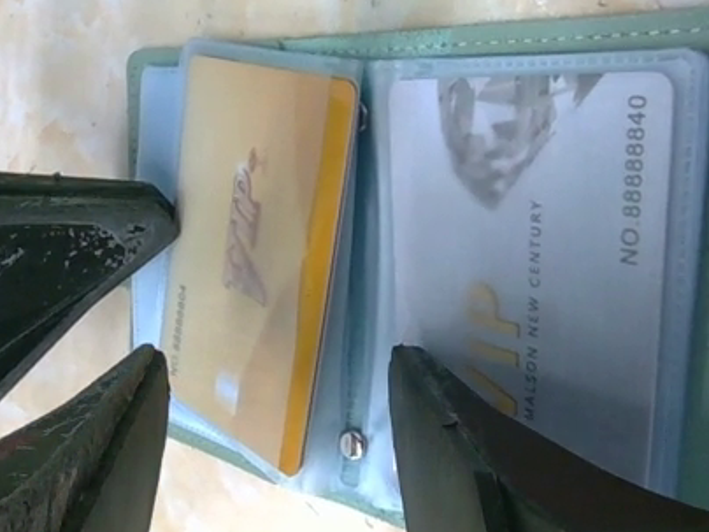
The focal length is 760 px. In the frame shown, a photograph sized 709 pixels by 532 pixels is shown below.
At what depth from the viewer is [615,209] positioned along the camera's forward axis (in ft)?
0.392

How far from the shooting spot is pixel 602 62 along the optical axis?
0.389 feet

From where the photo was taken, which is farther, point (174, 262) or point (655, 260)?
point (174, 262)

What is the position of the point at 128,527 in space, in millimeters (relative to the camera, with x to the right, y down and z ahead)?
(-34, 39, 113)

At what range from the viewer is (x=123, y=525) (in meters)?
0.109

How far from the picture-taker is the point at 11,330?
178 millimetres

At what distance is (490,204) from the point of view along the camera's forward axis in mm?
133

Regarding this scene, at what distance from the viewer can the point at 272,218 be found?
0.536 ft

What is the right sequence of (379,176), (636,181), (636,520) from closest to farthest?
1. (636,520)
2. (636,181)
3. (379,176)

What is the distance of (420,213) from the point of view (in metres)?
0.143

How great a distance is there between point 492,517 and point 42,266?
13.0cm

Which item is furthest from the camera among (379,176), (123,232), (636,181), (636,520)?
(123,232)

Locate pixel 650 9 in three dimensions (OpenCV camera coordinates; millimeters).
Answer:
(45, -39, 118)

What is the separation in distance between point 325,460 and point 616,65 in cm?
10.2

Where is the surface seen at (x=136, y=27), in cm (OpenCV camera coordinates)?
(-5.8, -6.4, 19.7)

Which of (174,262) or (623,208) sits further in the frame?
(174,262)

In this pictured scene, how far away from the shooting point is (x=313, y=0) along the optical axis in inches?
6.23

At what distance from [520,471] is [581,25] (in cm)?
7.5

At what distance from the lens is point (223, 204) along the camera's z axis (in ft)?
0.572

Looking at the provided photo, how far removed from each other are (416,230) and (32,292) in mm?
94

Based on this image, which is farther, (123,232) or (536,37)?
(123,232)

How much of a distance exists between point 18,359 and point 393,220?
0.099 meters

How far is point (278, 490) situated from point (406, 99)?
10.7cm
